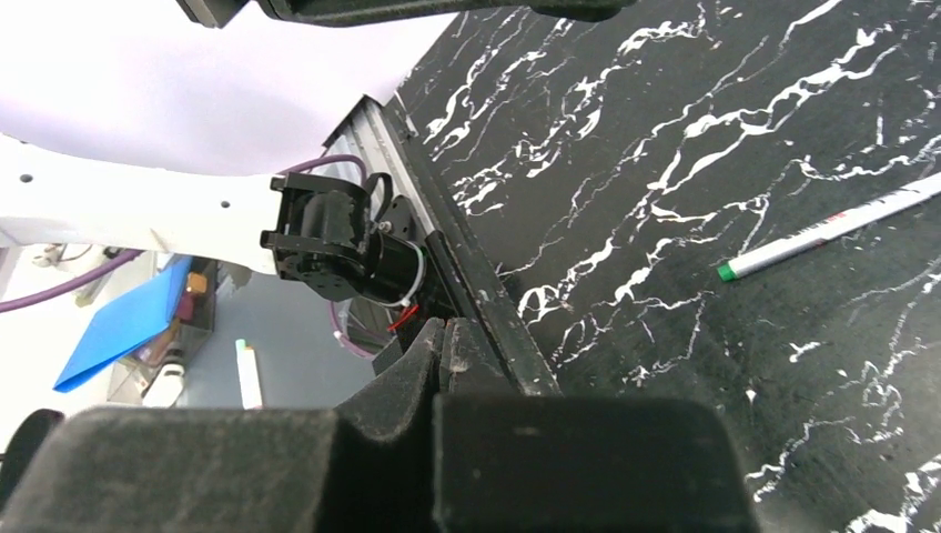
Distance between end-effector fingertips and the white pen at <919, 189>? (Unit: m) Roughly is fine. Digits only. Answer: 0.25
